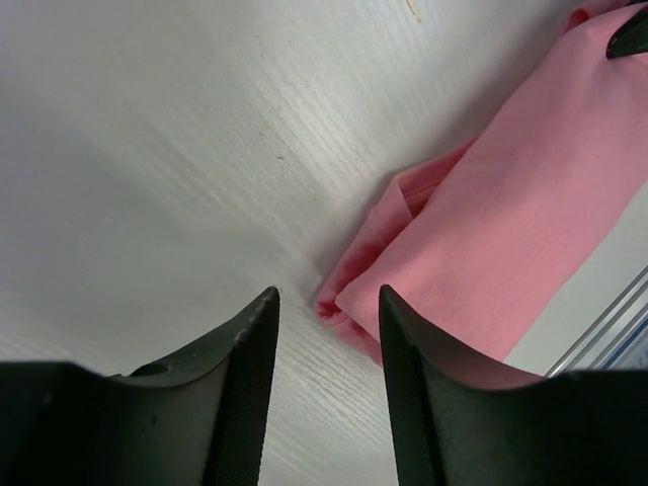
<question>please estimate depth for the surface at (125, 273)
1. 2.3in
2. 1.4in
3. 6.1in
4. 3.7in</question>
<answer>3</answer>
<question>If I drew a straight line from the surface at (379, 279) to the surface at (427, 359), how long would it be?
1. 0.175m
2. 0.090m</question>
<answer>2</answer>
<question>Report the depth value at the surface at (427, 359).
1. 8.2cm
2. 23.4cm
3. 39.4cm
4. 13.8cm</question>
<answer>1</answer>
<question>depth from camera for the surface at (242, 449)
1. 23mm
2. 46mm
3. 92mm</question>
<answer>3</answer>
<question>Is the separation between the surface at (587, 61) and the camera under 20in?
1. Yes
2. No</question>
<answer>1</answer>
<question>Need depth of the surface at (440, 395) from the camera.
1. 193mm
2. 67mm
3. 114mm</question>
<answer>2</answer>
